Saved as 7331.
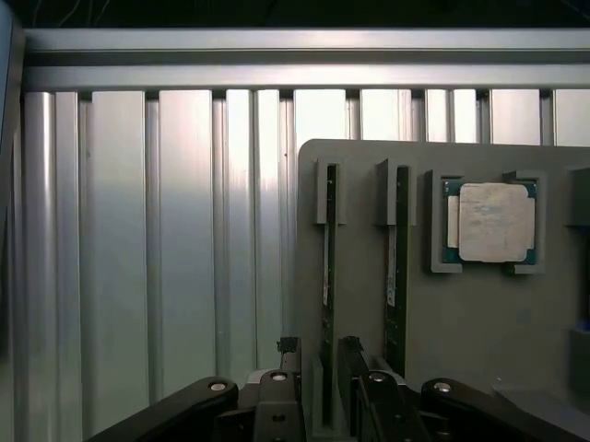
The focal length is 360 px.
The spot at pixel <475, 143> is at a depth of 212 mm.
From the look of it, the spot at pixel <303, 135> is 216 mm from the camera.
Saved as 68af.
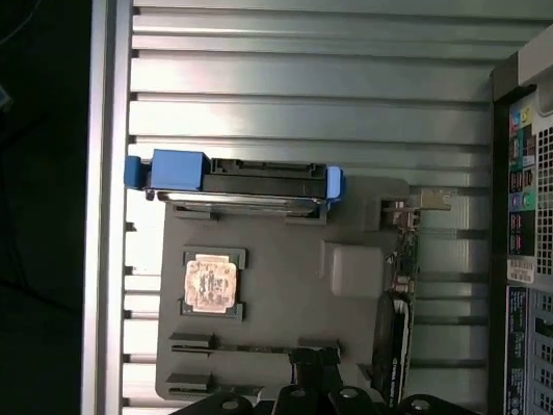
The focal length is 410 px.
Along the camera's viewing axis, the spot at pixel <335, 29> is 382 mm out.
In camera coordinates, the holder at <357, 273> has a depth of 225 mm.
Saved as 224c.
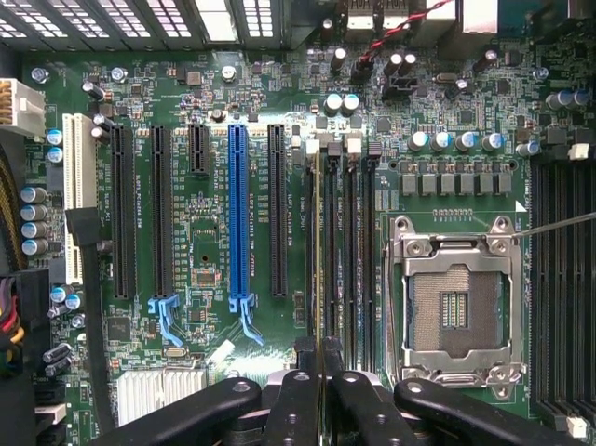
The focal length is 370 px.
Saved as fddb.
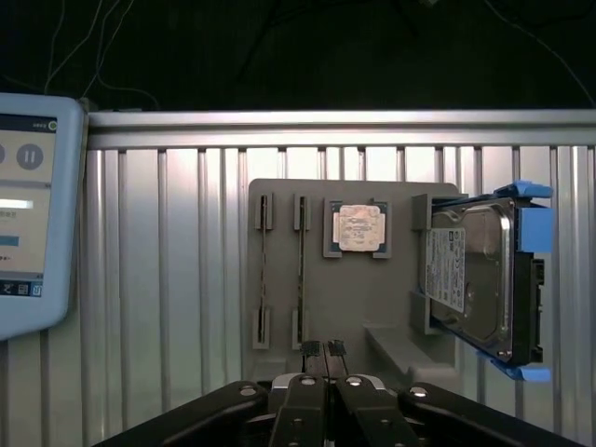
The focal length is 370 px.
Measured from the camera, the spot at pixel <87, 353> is 360 mm away.
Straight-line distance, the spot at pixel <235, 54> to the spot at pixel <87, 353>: 1074 mm.
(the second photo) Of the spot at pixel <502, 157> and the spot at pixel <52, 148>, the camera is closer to the spot at pixel <502, 157>.
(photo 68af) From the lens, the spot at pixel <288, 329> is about 357 mm away.
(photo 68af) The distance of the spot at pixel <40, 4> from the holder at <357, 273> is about 1436 mm.
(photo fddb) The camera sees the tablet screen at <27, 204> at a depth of 330 mm.
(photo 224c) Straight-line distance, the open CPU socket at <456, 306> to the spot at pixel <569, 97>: 129 mm.
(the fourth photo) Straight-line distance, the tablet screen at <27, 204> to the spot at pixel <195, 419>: 336 mm.
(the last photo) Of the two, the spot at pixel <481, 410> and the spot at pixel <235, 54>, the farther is the spot at pixel <235, 54>.
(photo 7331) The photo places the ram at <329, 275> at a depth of 192 mm.
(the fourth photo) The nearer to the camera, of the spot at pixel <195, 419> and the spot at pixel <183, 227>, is the spot at pixel <195, 419>.
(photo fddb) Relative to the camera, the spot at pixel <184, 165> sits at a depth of 365 mm.
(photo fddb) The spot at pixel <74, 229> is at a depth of 334 mm.
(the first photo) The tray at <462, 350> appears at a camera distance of 209 mm.
